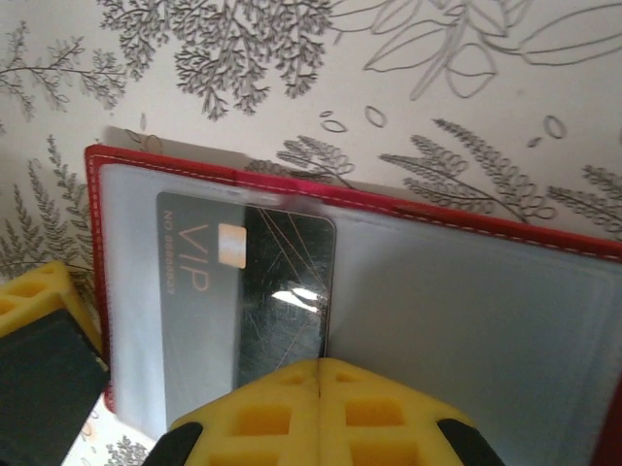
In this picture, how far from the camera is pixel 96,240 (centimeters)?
13.1 cm
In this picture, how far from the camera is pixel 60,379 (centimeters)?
11.7 cm
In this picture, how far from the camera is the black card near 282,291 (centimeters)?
9.9 cm
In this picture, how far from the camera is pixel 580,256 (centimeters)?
7.0 cm
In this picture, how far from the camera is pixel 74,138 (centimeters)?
13.6 cm
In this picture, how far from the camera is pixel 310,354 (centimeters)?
10.0 cm
